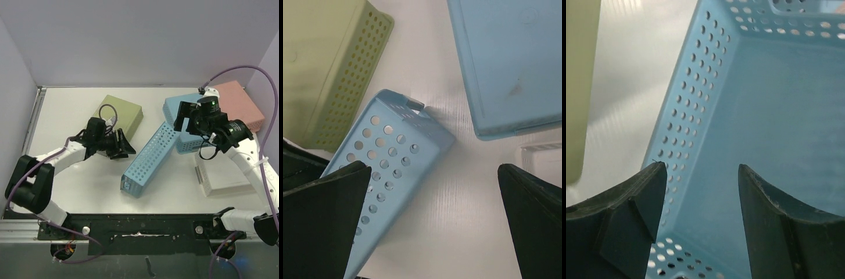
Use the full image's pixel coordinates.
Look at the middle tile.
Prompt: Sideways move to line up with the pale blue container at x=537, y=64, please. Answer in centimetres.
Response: It comes to 13 centimeters right.

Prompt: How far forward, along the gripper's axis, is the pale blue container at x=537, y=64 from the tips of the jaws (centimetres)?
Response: 18 centimeters more.

